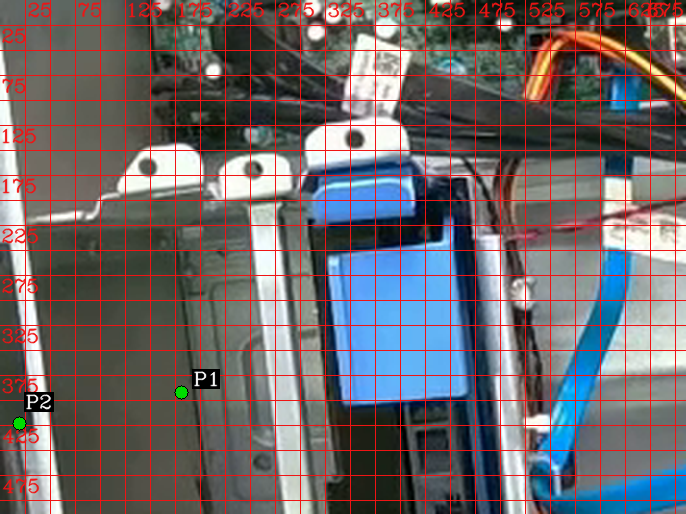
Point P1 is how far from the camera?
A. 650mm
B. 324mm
B
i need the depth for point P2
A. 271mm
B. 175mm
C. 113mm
B
